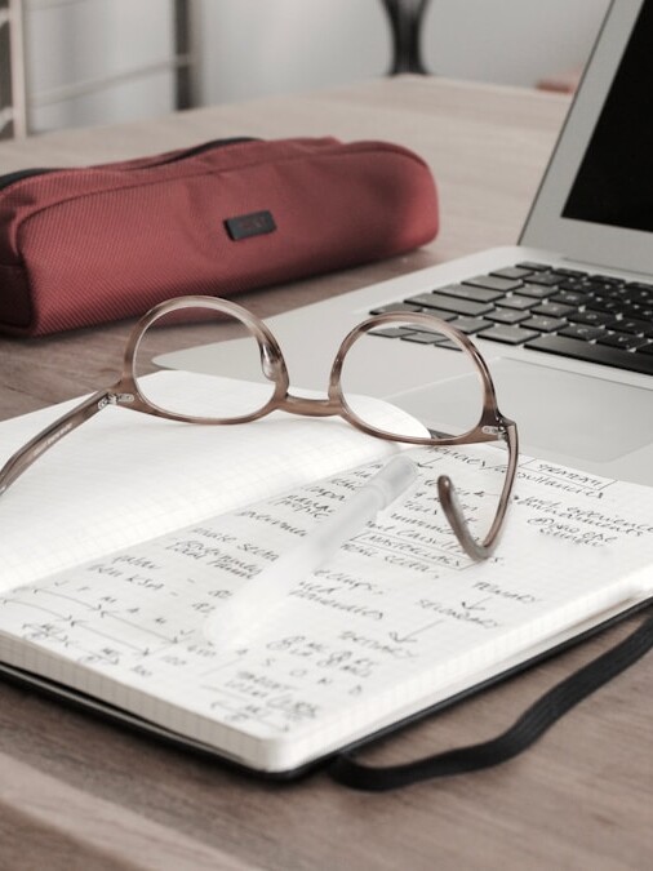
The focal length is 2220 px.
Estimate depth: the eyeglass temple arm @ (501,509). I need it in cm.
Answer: 70.3cm
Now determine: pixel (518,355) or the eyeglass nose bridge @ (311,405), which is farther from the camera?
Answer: pixel (518,355)
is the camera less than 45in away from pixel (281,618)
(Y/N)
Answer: Y
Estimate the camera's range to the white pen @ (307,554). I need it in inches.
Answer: 26.3in
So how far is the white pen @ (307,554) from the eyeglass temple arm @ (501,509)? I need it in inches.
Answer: 2.8in
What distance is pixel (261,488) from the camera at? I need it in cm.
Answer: 73.4cm
